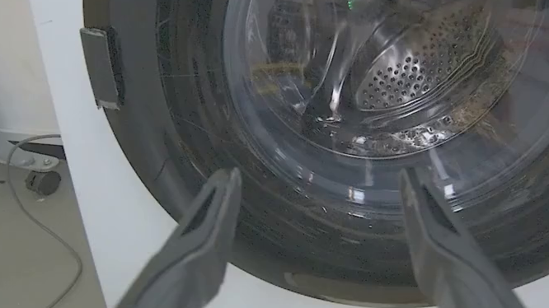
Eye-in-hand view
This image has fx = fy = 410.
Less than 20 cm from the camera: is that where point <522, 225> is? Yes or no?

no

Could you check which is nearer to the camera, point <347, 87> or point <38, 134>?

point <347, 87>

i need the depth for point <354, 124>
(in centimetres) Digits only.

41.5

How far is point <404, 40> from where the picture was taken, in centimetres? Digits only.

36.9

